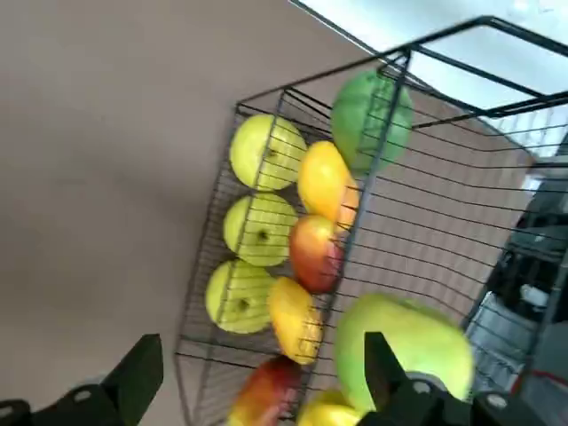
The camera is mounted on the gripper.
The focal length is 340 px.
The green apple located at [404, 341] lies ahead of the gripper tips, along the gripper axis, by 4.7cm.
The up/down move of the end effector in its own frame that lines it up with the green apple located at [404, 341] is 2.7cm down.
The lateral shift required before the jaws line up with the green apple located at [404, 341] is 8.0cm right.
